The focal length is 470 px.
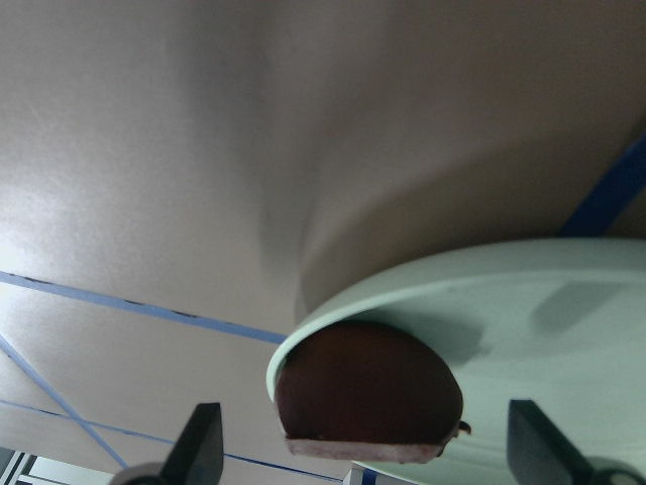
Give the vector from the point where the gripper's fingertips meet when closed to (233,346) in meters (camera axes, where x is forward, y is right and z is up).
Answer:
(0.055, -0.055, 0.010)

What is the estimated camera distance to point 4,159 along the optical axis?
141 mm

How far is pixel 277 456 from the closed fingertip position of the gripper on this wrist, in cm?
23.2

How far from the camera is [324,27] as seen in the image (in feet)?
0.301

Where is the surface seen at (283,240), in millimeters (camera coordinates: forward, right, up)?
(147, -14, 0)

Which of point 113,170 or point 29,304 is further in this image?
point 29,304

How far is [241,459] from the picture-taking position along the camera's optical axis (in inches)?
15.32

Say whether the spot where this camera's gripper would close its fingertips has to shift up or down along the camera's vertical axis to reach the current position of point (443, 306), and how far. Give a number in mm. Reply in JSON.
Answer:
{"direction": "up", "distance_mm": 38}

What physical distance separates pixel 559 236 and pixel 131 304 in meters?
0.167

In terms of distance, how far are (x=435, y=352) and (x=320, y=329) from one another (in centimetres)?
4.7

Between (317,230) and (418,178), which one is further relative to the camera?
(317,230)

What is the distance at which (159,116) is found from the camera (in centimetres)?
11.7

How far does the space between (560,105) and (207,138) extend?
8.2 cm

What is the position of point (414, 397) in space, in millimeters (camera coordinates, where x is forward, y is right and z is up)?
(146, 27, -49)

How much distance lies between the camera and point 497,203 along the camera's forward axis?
11.8cm

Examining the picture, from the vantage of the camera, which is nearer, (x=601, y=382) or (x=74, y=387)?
(x=601, y=382)

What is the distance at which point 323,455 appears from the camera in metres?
0.159

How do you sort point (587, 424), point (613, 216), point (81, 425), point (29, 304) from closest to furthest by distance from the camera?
point (613, 216), point (587, 424), point (29, 304), point (81, 425)

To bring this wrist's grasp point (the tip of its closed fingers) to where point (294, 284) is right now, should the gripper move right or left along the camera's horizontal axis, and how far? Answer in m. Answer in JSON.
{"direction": "left", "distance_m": 0.024}

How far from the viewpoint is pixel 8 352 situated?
0.284 m

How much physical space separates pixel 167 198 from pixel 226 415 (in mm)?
204

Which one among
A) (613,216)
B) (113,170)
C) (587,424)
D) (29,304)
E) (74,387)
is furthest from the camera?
(74,387)

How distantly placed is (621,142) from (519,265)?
34 mm

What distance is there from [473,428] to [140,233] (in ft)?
0.578

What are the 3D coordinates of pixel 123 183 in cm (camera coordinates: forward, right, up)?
(14.0, -6.1, 1.7)

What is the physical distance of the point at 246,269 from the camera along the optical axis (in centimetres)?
16.3

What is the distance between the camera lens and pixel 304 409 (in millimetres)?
145
